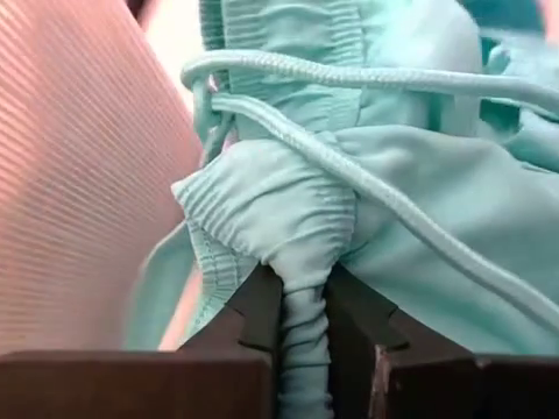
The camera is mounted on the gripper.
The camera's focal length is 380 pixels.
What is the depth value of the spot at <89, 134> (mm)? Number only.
167
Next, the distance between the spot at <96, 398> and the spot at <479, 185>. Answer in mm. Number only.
125
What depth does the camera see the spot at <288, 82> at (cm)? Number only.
12.1
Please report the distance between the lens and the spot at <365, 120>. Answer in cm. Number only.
12.3
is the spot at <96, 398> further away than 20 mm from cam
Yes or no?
Yes
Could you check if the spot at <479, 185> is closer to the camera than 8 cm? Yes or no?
No
